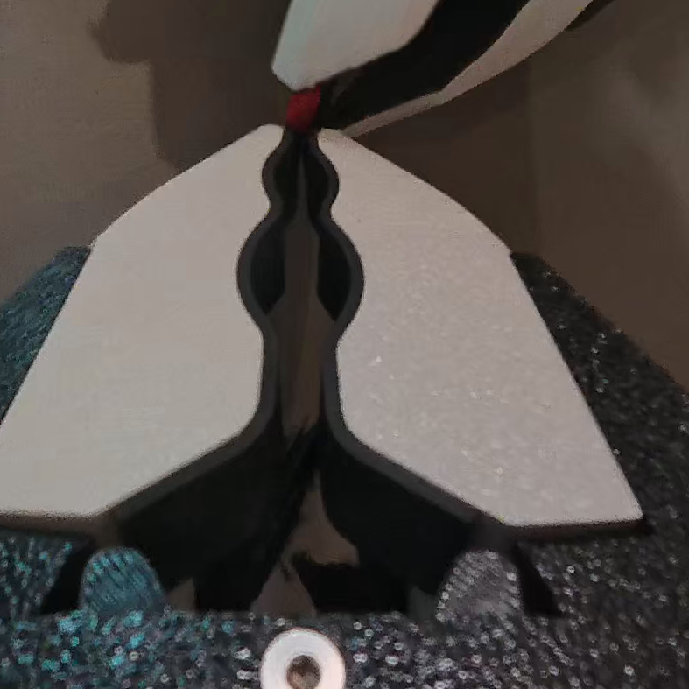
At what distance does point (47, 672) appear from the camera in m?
0.055

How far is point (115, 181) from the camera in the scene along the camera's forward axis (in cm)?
12.3

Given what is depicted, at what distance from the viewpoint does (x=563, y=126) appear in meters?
0.188

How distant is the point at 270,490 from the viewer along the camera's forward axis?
0.084 meters

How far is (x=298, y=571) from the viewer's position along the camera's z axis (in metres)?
0.143

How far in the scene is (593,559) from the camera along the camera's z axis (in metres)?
0.068

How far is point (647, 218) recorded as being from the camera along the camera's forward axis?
0.205 m
